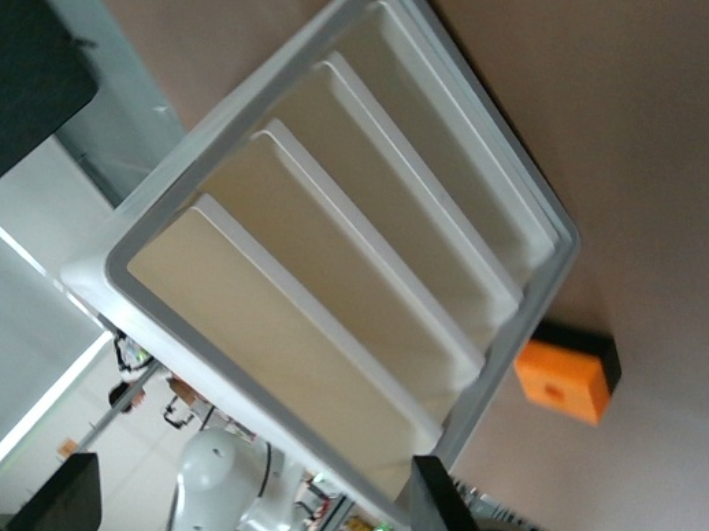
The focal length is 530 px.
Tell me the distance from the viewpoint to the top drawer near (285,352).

337 mm

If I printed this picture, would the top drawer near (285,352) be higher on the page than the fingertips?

yes

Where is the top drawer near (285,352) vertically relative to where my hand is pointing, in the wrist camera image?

4 mm up

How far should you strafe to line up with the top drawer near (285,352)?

8 mm to the right

